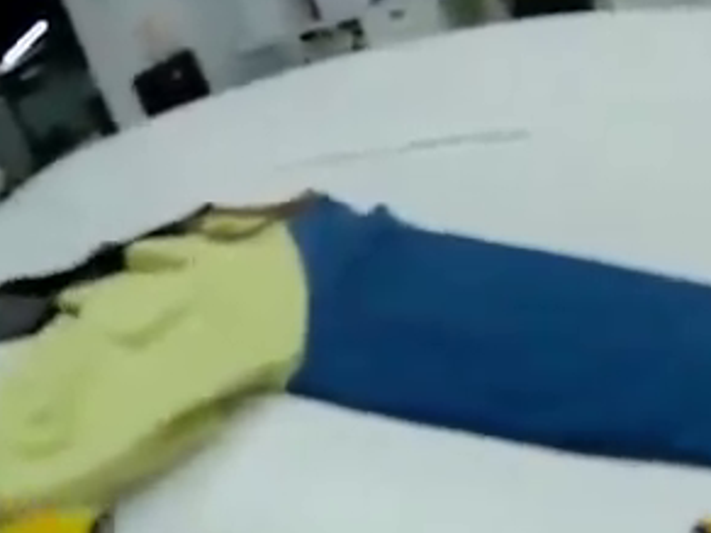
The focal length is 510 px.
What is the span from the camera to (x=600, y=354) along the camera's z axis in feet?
0.660

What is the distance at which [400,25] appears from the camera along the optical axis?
2233 mm

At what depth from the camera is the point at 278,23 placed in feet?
8.342

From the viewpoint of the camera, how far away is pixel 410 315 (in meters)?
0.270

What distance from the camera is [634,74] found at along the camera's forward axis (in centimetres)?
46.4

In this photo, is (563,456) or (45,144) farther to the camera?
(45,144)

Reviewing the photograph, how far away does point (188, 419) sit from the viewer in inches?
9.67

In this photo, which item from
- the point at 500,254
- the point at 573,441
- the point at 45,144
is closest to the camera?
the point at 573,441

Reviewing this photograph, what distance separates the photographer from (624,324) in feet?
0.687

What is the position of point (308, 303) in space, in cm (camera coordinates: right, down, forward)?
(-2.9, 2.2, 31.1)

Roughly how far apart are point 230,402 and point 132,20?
3189mm

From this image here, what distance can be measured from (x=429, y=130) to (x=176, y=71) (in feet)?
8.320

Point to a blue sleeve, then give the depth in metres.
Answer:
(614, 363), 0.194 metres

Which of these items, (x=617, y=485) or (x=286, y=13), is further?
(x=286, y=13)

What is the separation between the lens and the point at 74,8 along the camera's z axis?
9.019 feet

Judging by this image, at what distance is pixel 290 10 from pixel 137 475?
2768 mm

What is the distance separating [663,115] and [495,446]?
0.338 meters

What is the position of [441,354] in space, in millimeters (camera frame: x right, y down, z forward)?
(41, 42, 238)
